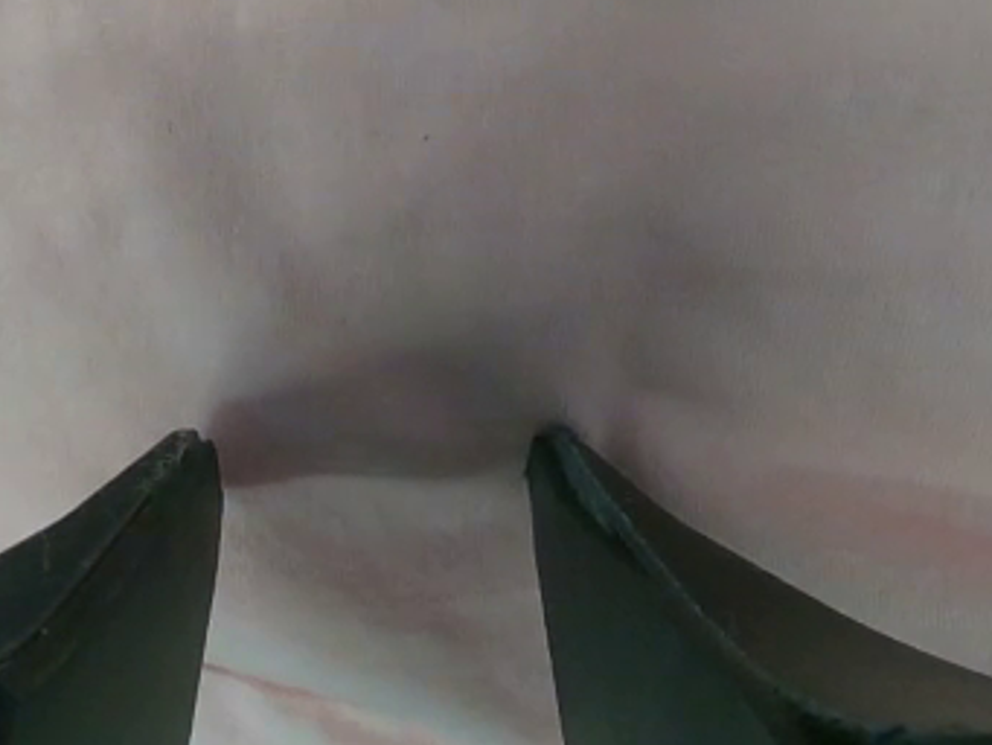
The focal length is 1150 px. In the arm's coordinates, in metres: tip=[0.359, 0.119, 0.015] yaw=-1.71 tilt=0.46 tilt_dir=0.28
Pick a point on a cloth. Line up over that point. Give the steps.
Cloth: at (359, 42)
Going straight down, the gripper lands at: (379, 436)
Error right in the image ≈ -0.001 m
Error up in the image ≈ 0.053 m
Image right, in the arm's axes = (cos(yaw), sin(yaw)) = (cos(-1.71), sin(-1.71)) = (-0.139, -0.990)
Image up, in the arm's axes = (-sin(yaw), cos(yaw)) = (0.990, -0.139)
Move = error right · image right + error up · image up = -0.001 · (-0.139, -0.990) + 0.053 · (0.990, -0.139) = (0.053, -0.006) m
Target = tip + move = (0.359, 0.119) + (0.053, -0.006) = (0.412, 0.113) m
Length of the move = √(0.053² + (-0.006)²) = 0.053 m
Lined up before the move (within 0.02 m)? 0.053 ≥ 0.02, so no
